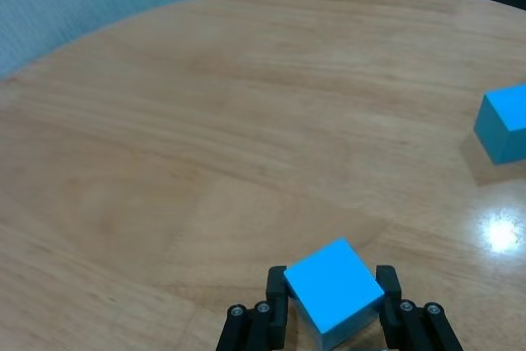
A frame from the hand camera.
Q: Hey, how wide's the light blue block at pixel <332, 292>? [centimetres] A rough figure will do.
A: ~3 cm
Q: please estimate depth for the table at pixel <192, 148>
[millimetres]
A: ~262 mm
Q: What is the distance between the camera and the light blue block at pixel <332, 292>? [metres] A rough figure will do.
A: ~0.16 m
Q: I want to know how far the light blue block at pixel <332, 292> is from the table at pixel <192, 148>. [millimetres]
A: ~149 mm
